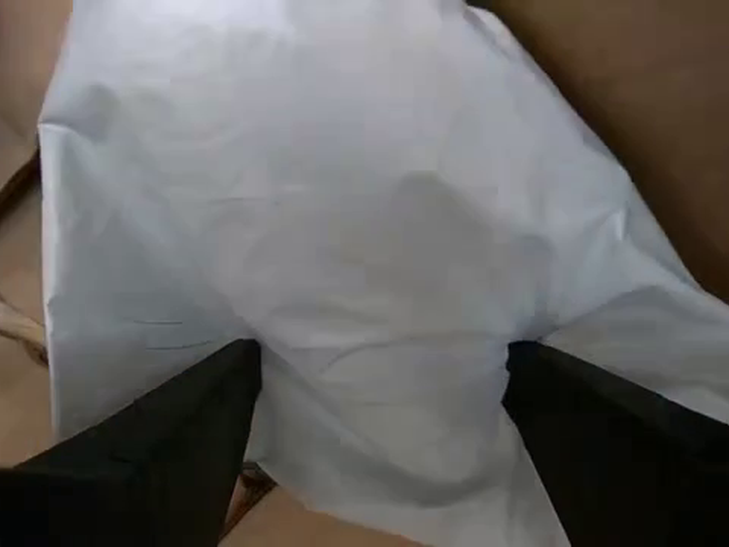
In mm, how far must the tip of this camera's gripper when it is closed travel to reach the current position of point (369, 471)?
26

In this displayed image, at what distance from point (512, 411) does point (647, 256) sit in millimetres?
44

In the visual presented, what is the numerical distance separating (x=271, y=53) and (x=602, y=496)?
4.01 inches

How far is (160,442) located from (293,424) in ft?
0.167

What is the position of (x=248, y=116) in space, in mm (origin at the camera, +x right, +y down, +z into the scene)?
(-25, -34, 104)

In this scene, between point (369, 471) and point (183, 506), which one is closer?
point (183, 506)

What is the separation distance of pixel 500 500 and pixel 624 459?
0.050 meters

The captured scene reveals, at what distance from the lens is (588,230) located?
0.107 metres

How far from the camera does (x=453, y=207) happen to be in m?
0.106

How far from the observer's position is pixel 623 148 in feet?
0.386

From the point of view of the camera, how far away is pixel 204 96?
4.06 inches

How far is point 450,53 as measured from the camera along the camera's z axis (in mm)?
106

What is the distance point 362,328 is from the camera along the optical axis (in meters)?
0.106

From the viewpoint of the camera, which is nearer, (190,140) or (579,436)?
(579,436)

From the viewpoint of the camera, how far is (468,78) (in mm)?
106

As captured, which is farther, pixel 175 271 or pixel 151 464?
pixel 175 271

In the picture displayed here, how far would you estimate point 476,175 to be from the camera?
4.15 inches

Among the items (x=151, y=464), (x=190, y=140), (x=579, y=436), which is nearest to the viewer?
(x=151, y=464)

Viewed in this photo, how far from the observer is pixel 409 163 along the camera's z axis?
10.5cm

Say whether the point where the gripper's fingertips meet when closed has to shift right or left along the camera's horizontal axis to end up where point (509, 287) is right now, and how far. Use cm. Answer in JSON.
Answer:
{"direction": "right", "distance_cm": 2.6}

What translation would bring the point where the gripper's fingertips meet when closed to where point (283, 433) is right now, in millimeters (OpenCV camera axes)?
(-23, 17, 1)

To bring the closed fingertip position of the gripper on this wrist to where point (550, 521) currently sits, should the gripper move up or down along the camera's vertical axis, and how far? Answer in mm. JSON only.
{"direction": "down", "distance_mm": 37}

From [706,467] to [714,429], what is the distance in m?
0.012

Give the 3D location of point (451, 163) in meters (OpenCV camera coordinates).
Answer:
(0.018, -0.023, 0.105)

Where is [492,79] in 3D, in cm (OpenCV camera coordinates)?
(2.7, -4.1, 10.7)

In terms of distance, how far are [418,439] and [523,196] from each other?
0.187 ft

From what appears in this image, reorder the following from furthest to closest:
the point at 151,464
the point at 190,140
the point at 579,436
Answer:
1. the point at 190,140
2. the point at 579,436
3. the point at 151,464
